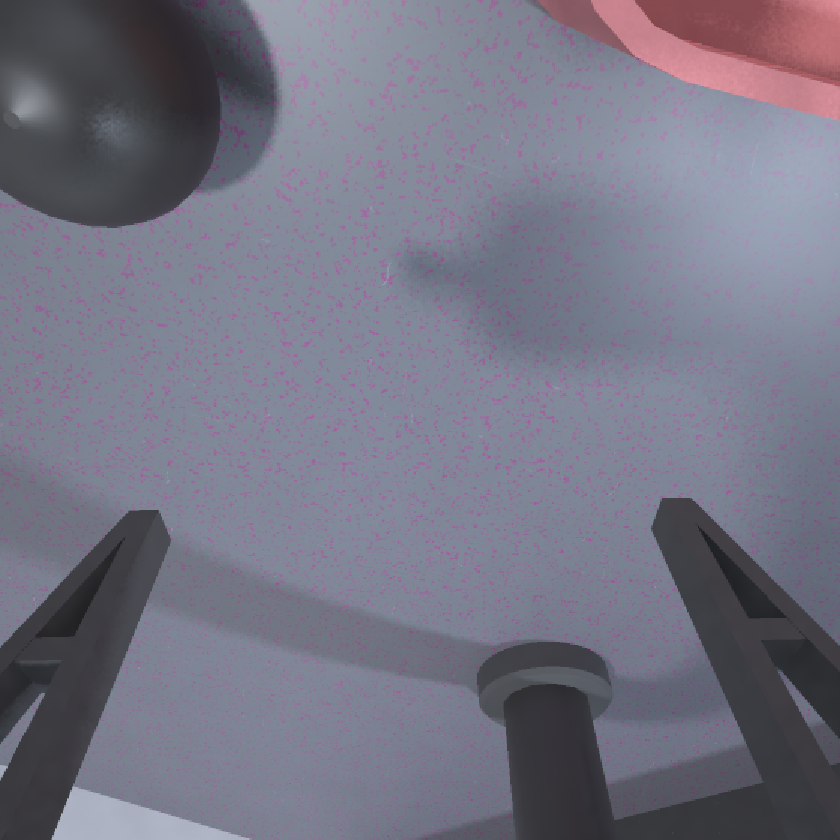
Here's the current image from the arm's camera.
Teleop check — nudging the hand 15 cm forward, would it still be short of the ball? (yes/no) no
How close are the fingertips to the spot at pixel [488, 707], distance-wise, in centimetres? Digits only. 34.5
What is the fingertip distance to the spot at pixel [770, 147], in centimetres? Digits only. 17.9
In the approach direction, what's the distance between the fingertips and the spot at pixel [779, 359], in centimetres? Digits only. 13.1
How far do I shift left or right to line up with the ball, in centimetres? Digits only. Positive means right. -6.6
The gripper must shift which way to line up with the spot at pixel [779, 359], left or right? right
